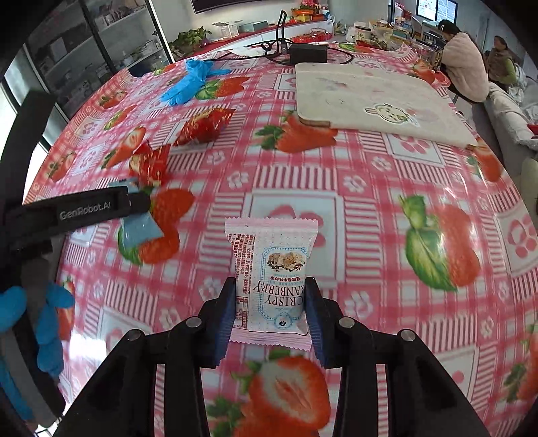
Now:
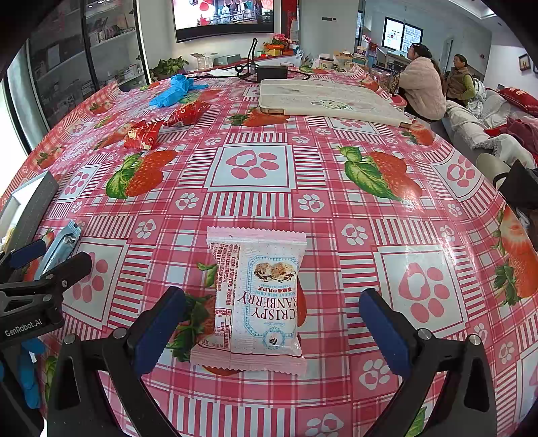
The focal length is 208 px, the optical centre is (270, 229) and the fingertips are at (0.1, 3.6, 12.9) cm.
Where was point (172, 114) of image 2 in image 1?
[183, 129]
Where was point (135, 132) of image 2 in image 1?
[139, 163]
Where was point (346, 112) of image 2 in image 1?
[409, 128]
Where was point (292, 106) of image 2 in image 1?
[341, 117]
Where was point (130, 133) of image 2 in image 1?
[133, 164]
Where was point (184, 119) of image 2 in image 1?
[199, 137]
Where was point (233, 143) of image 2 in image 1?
[265, 188]
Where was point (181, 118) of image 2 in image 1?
[194, 136]
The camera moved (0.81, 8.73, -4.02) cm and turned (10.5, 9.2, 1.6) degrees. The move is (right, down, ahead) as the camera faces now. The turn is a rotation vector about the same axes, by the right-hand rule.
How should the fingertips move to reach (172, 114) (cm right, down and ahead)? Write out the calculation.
In image 1: (183, 129)
Lens distortion: too large to triangulate
Depth by eye ≈ 22.1 cm
Right of the camera ≈ -13.0 cm
Down from the camera ≈ -15.2 cm
Offset = (right, down, depth) - fingertips = (-13.0, -15.2, 22.1) - (0.1, 3.6, 12.9) = (-13.1, -18.8, 9.2) cm
Would closing now pinch that exact spot? no
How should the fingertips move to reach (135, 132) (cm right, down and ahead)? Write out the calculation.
In image 1: (139, 163)
Lens distortion: too large to triangulate
Depth by eye ≈ 19.5 cm
Right of the camera ≈ -16.6 cm
Down from the camera ≈ -12.0 cm
Offset = (right, down, depth) - fingertips = (-16.6, -12.0, 19.5) - (0.1, 3.6, 12.9) = (-16.7, -15.6, 6.6) cm
Would closing now pinch that exact spot? no
